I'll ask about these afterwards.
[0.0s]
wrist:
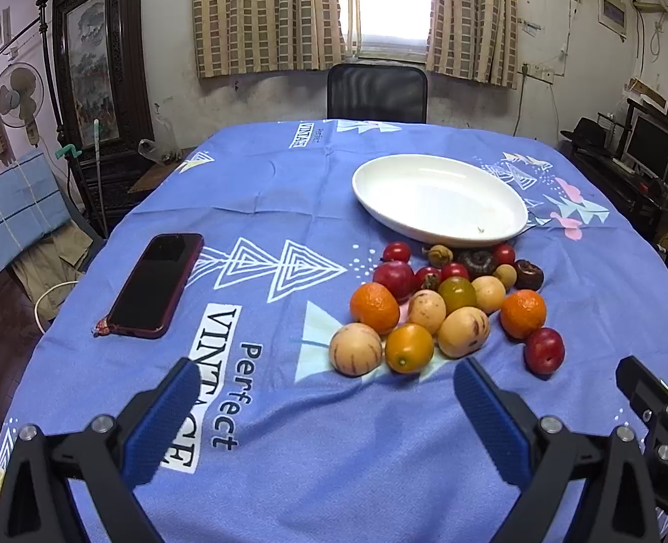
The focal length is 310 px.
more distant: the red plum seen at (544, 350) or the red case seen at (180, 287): red case
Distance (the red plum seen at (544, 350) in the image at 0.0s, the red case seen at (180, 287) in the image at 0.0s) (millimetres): 357
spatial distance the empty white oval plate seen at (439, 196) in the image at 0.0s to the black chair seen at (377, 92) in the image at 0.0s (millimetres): 944
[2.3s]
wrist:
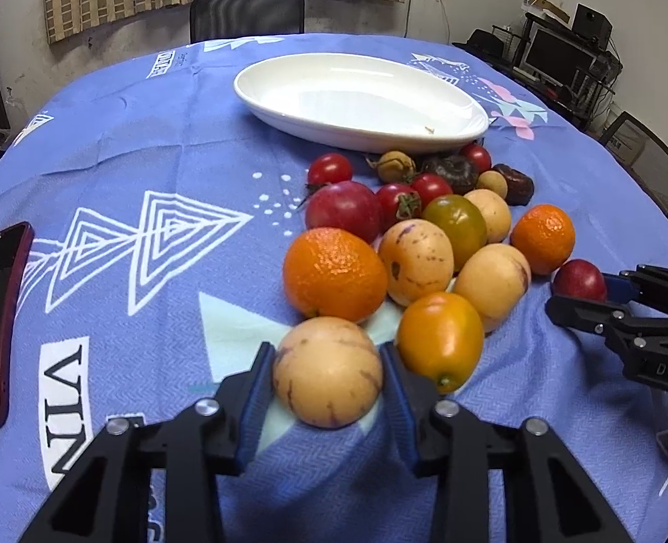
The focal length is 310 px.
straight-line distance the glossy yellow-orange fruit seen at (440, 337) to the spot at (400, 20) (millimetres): 1661
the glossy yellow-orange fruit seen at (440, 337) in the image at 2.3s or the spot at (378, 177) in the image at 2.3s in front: glossy yellow-orange fruit seen at (440, 337) in the image at 2.3s
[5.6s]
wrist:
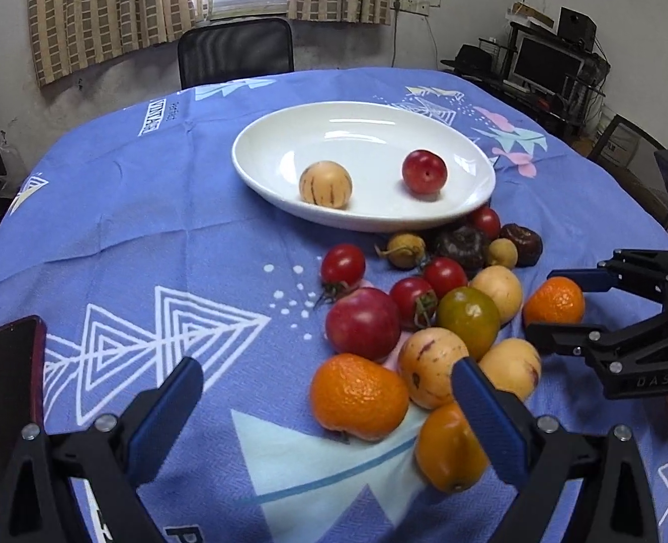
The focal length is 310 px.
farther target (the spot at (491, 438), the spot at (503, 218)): spot at (503, 218)
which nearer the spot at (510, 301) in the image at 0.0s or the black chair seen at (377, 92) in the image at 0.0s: spot at (510, 301) in the image at 0.0s
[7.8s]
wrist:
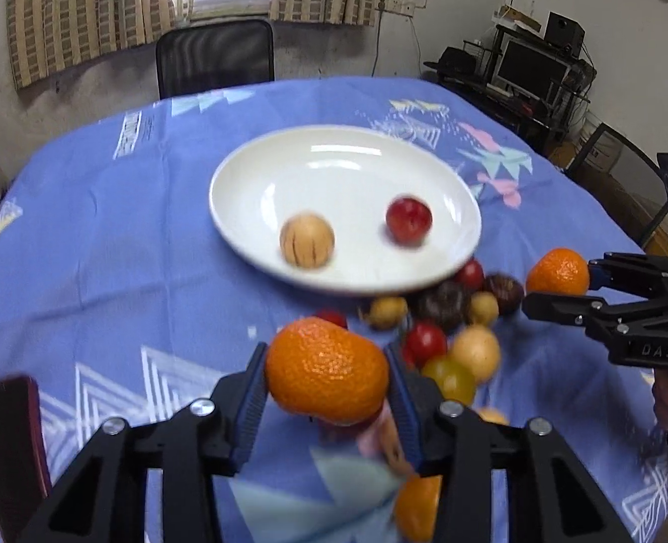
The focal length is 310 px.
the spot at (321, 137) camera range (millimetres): 353
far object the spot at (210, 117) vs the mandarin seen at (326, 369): spot at (210, 117)
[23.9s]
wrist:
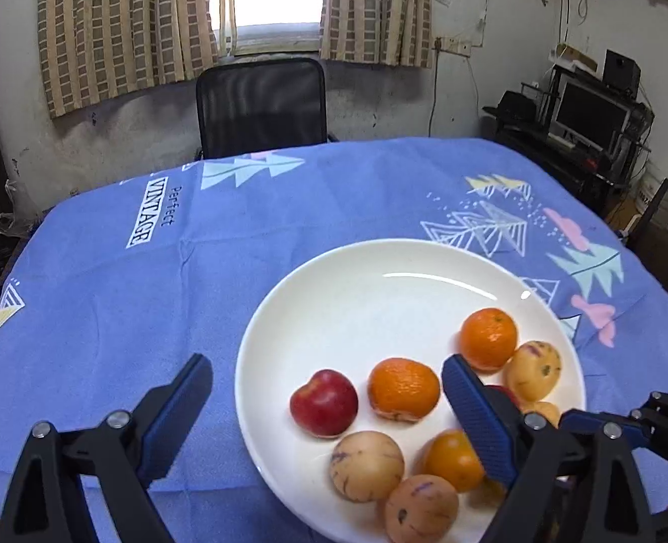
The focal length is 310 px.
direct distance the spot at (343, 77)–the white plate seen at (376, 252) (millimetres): 1141
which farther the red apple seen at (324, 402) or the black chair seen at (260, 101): black chair
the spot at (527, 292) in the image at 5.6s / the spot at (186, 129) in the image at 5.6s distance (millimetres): 440
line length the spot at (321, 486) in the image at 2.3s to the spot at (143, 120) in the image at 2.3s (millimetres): 332
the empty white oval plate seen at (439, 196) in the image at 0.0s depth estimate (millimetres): 444
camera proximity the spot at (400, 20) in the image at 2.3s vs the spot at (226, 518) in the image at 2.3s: spot at (226, 518) in the image at 2.3s
